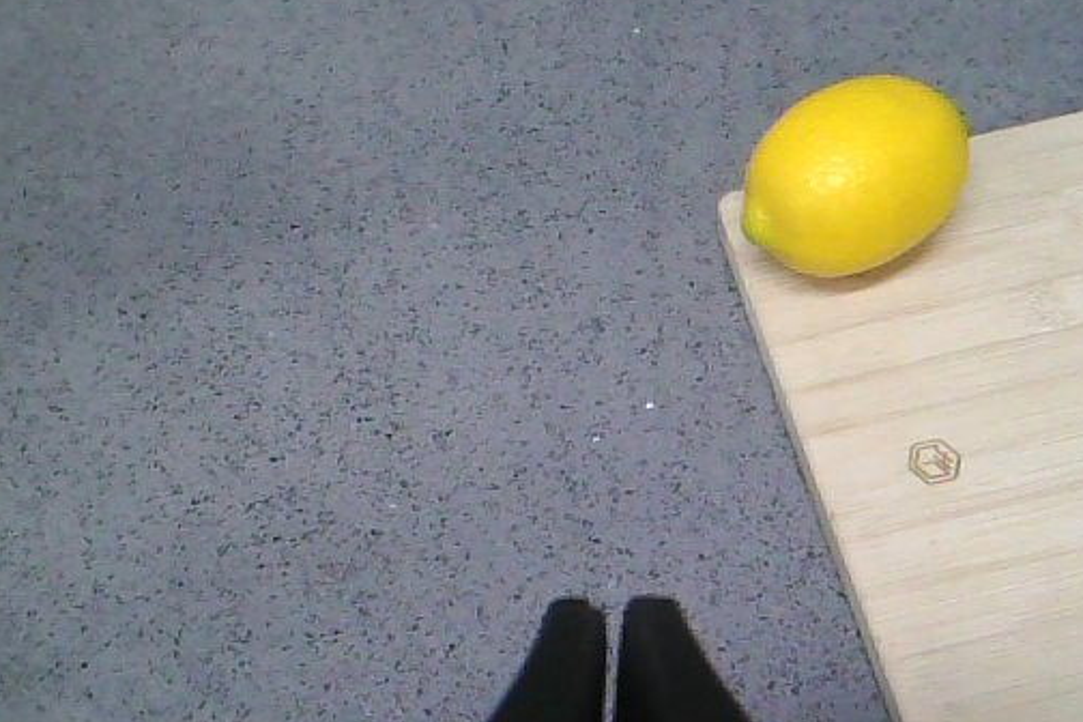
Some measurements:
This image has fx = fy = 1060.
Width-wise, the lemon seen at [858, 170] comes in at 7.6 centimetres.
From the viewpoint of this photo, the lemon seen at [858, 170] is 35.9 centimetres away.
